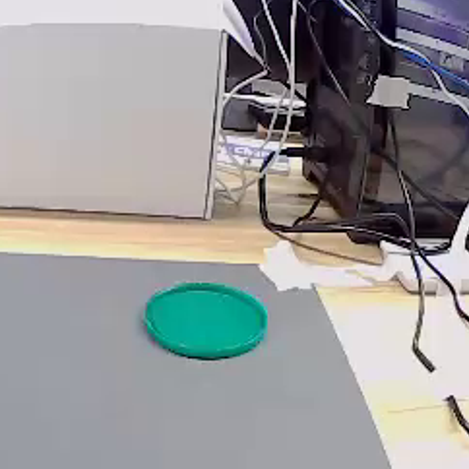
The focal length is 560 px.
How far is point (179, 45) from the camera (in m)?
0.475
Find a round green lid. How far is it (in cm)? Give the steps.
Pixel: (198, 320)
Endpoints: (146, 320), (266, 320)
Size in the image = 266 - 146 = 120 px
True size ~ 8.5 cm
Distance from the camera = focal length * true size / size in the image = 560 * 8.5 / 120 = 39.7 cm
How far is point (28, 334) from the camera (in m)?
0.364
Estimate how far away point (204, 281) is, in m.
0.444
